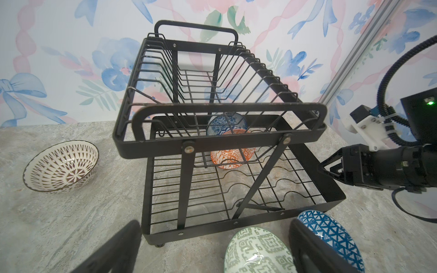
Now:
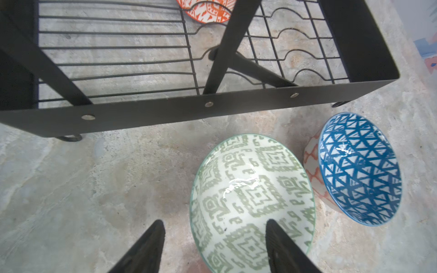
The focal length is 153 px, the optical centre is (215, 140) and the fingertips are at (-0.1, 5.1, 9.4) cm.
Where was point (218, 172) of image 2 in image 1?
[237, 255]
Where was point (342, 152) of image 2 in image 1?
[322, 237]
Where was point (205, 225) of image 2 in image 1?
out of view
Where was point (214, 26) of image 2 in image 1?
[233, 172]
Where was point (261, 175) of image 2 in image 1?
[265, 256]
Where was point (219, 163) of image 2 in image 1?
[237, 247]
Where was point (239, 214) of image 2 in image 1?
out of view
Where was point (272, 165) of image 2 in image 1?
[270, 248]
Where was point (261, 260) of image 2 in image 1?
out of view
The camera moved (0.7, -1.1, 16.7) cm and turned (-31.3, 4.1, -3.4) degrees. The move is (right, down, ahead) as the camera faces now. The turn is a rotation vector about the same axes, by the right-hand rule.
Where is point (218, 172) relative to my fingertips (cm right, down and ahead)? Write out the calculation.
Same point in image 1: (237, 255)
Lens distortion: small, but non-square pixels can throw off triangulation
Estimated depth ~ 17.2 cm
Right of the camera ~ 0.4 cm
Down from the camera ~ 3.4 cm
Offset = (right, down, depth) - fingertips = (0.4, 3.4, 17.2) - (-0.1, 5.1, 9.4) = (0.5, -1.7, 7.8) cm
Is that point where the fingertips would close? no
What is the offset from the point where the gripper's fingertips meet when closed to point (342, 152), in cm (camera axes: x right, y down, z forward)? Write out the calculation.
Same point in image 1: (322, 237)
Lens distortion: small
With the camera's turn undone = (322, 237) rotated by (31.3, -4.1, 3.4) degrees = (289, 146)
Disparity in x = 289 - 342 = -53 px
Pixels from centre = 289 - 215 = 74 px
Depth = (focal length * move right - pixels from centre * move ahead) / disparity = (153 * 0.7 - 74 * 16.7) / (-53) = (107.1 - 1235.8) / (-53) = -1128.7 / (-53) = 21.3 cm
Right of the camera = (x - centre x) * depth / focal length = (342 - 215) * 21.3 / 153 = 17.7 cm
Down from the camera = (y - centre y) * depth / focal length = (152 - 140) * 21.3 / 153 = 1.7 cm
Offset = (right, down, depth) - fingertips = (17.7, 1.7, 21.3) - (-0.1, 5.1, 9.4) = (17.8, -3.4, 11.9) cm
Is that point where the fingertips would close? no
